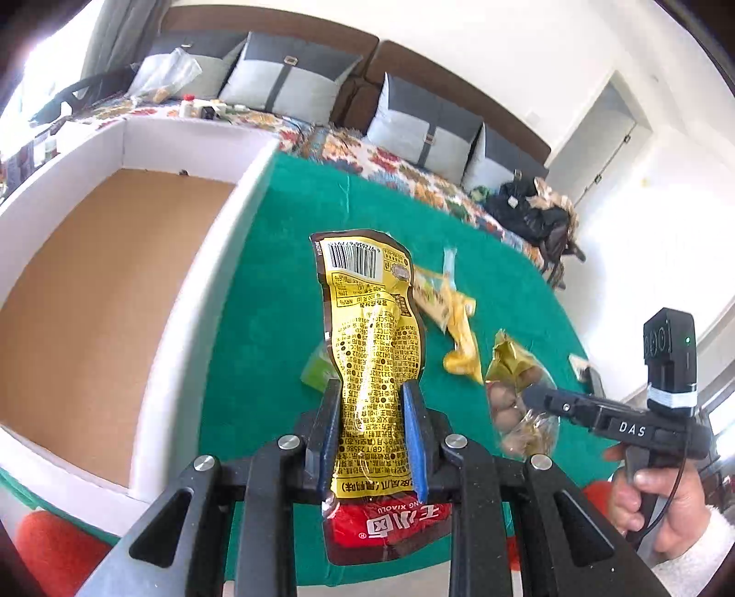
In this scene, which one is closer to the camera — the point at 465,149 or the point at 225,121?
the point at 225,121

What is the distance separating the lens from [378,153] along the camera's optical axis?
1.091 meters

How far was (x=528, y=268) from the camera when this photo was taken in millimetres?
760

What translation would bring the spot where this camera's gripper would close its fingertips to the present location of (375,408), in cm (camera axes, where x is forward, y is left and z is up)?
(-2.2, -0.2, -0.2)

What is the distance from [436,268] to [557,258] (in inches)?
47.75

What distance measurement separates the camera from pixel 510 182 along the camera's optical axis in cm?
129.9

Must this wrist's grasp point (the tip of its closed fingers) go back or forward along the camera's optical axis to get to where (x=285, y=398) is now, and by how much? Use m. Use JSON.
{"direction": "forward", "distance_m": 0.101}

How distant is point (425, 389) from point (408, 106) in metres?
1.322

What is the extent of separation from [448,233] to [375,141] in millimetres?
834

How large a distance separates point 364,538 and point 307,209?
44.6 cm

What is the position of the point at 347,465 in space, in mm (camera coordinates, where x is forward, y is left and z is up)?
(96, 9, -57)

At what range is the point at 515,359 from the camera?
204mm

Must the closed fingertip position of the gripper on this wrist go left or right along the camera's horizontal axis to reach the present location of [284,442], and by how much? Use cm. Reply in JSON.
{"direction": "left", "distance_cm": 2.6}

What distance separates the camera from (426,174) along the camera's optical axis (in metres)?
1.193

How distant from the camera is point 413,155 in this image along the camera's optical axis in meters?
1.187

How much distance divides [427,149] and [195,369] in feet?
4.528

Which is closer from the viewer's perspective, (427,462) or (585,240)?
(427,462)

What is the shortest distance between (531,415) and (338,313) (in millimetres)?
190

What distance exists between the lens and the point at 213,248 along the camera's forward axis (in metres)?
0.171

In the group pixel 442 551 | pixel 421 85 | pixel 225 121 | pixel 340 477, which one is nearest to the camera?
pixel 340 477

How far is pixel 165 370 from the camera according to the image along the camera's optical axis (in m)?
0.109

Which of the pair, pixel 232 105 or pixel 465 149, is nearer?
pixel 232 105

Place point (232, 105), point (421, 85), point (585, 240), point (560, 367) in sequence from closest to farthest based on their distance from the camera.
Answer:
1. point (560, 367)
2. point (232, 105)
3. point (421, 85)
4. point (585, 240)

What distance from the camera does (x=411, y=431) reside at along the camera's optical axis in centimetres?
8.9

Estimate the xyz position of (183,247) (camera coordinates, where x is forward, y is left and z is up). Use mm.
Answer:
(276, 223, 81)

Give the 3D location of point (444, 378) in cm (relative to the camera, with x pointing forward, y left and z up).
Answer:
(32.9, -8.9, -7.7)

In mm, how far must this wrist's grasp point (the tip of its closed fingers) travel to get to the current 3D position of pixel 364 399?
21
